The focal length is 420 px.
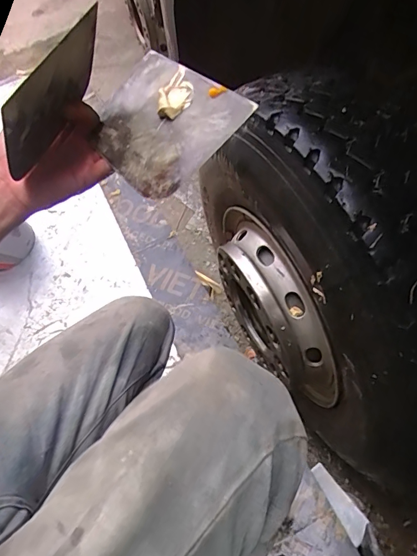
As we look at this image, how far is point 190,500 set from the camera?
0.927ft

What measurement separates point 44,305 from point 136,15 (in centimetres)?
149.7

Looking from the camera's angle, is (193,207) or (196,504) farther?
(193,207)

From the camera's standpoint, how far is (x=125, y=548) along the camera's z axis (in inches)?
10.68

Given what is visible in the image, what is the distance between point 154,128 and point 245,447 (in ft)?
0.923

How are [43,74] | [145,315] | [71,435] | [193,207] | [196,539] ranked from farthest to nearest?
[193,207]
[145,315]
[71,435]
[43,74]
[196,539]

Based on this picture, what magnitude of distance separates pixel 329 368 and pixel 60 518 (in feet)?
2.464

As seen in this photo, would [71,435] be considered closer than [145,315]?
Yes

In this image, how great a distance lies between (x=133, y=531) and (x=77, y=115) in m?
0.365

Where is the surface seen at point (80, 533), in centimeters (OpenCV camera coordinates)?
(-8.8, 17.5, 28.3)

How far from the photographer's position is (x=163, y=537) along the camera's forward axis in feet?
0.906

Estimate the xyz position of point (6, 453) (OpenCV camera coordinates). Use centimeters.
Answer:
(-21.9, 19.0, 44.9)

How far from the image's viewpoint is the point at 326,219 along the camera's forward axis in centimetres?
66.7

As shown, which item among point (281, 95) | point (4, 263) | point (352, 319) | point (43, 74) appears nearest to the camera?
point (43, 74)

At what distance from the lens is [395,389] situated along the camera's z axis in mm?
699

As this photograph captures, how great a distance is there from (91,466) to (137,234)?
2.300 ft

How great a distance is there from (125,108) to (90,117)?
0.126 feet

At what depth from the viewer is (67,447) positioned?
488mm

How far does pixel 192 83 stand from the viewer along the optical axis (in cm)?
37.6

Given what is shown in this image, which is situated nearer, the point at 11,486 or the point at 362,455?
the point at 11,486

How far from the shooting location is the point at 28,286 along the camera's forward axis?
929 millimetres

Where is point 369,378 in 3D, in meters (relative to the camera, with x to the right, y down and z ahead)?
(0.283, 0.178, 0.737)

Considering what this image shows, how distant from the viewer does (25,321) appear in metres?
0.884
